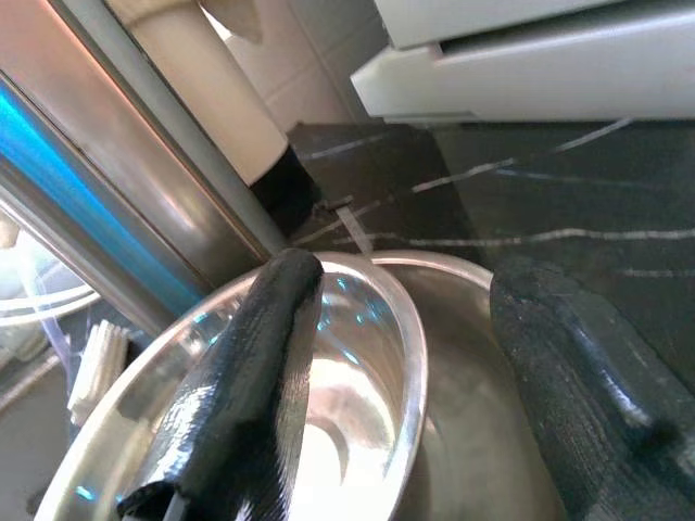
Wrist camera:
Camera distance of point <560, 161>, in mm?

238mm

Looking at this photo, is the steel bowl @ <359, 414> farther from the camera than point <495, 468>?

Yep

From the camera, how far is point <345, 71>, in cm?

56.6cm

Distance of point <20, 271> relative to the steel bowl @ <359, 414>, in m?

0.417m

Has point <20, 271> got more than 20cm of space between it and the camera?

Yep

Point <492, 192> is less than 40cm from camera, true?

Yep

